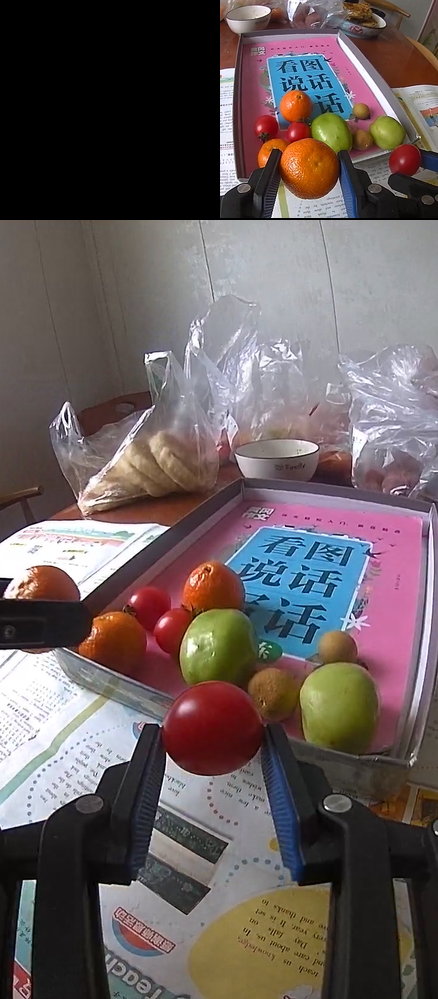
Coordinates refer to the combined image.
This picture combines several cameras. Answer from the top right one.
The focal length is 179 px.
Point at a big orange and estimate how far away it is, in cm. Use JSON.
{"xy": [309, 167], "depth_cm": 9.8}
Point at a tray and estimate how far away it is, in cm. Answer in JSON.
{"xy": [376, 81], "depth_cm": 29.3}
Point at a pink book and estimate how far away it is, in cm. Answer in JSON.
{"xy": [303, 72], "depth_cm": 31.0}
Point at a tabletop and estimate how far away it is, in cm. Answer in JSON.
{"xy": [402, 61], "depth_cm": 42.2}
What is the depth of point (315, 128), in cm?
19.9
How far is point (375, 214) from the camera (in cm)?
6.6
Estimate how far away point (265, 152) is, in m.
0.17
